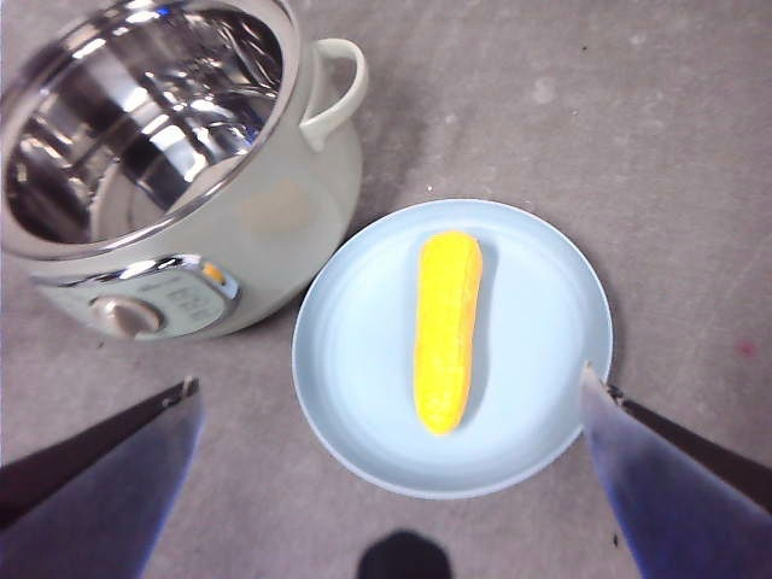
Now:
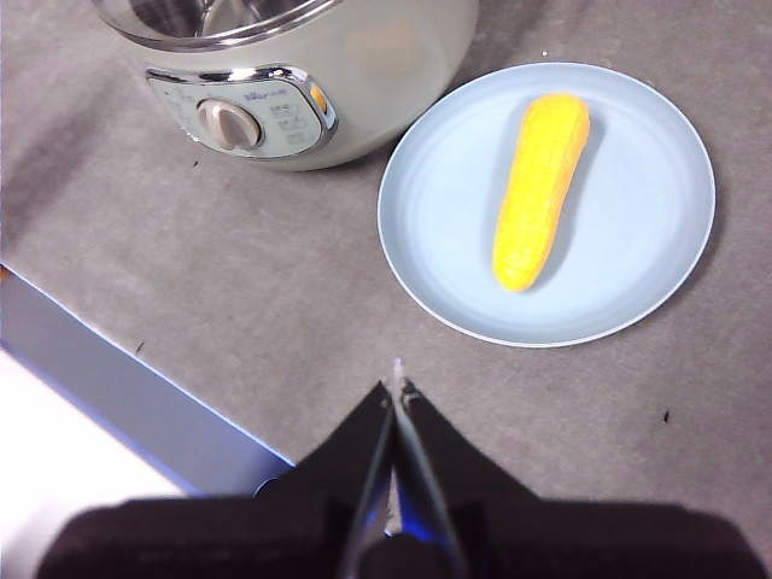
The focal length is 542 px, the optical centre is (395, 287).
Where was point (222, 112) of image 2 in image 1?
[117, 307]
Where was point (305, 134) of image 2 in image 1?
[209, 310]
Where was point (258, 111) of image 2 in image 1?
[155, 299]
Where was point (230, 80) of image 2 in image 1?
[122, 277]
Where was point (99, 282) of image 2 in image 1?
hidden
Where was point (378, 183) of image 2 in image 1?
[291, 339]
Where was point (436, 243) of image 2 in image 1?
[359, 392]
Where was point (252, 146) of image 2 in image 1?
[155, 330]
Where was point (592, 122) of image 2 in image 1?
[484, 250]
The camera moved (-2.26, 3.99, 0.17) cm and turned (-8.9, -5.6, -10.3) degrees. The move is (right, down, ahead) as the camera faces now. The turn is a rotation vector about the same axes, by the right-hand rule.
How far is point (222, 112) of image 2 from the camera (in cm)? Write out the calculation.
Same point in image 1: (117, 307)
Lens distortion: small
With the camera's turn undone = (117, 307) rotated by (8.9, 5.6, 10.3) degrees = (186, 180)
Disparity in y = 180 - 112 = 68 px
Pixels from centre = 180 - 287 = -107 px
Depth = (focal length × move down - pixels from centre × move ahead) / disparity = (542 × 3.99 - (-107) × 0.17) / 68 = (2162.58 - (-18.19)) / 68 = 2180.77 / 68 = 32.1 cm
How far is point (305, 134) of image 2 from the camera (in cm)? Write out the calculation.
Same point in image 1: (209, 310)
Lens distortion: small
With the camera's turn undone = (209, 310) rotated by (8.9, 5.6, 10.3) degrees = (271, 198)
Disparity in y = 198 - 134 = 64 px
Pixels from centre = 198 - 287 = -89 px
Depth = (focal length × move down - pixels from centre × move ahead) / disparity = (542 × 3.99 - (-89) × 0.17) / 64 = (2162.58 - (-15.13)) / 64 = 2177.71 / 64 = 34.0 cm
